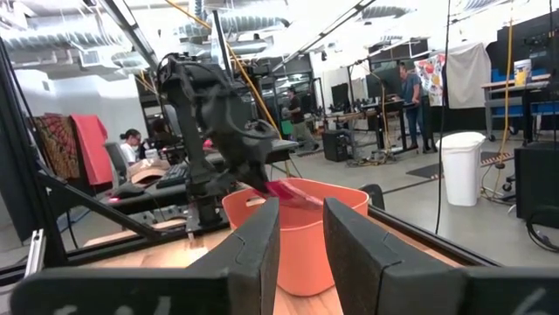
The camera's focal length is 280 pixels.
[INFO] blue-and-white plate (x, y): Can't see any blue-and-white plate.
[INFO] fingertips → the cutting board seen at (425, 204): Cutting board not found.
